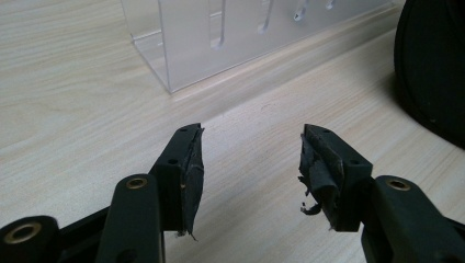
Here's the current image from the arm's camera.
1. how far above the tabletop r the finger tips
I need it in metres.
0.037
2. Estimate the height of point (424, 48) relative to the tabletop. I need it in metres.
0.044
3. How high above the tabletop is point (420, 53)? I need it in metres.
0.040
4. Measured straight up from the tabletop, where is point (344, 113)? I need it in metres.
0.000
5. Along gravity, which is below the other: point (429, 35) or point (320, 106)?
point (320, 106)
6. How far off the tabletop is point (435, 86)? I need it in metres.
0.028
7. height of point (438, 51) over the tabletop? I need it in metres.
0.047
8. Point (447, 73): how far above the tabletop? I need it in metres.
0.039
